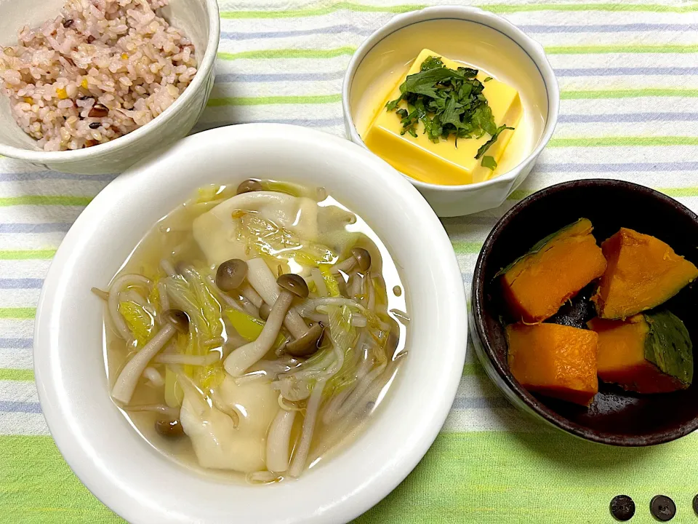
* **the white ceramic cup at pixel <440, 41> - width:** 10.8 cm.
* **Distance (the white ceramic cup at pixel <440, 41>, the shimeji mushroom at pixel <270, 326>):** 19.4 cm.
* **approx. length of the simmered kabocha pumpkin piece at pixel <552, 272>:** 5.2 cm.
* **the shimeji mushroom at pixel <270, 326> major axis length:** 5.3 cm.
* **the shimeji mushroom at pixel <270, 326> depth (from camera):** 33.1 cm.
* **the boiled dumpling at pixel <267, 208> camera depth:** 36.0 cm.
